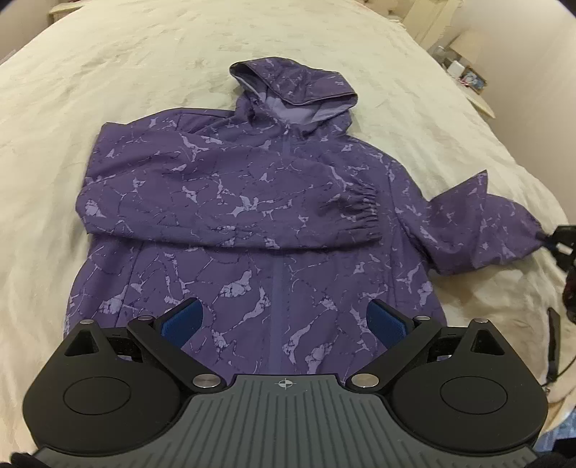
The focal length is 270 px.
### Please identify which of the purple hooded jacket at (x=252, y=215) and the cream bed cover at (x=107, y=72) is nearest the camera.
the purple hooded jacket

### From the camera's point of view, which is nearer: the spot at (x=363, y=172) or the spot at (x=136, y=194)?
the spot at (x=136, y=194)

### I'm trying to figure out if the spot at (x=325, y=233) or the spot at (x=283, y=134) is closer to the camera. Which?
the spot at (x=325, y=233)

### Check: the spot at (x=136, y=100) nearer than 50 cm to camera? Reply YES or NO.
YES

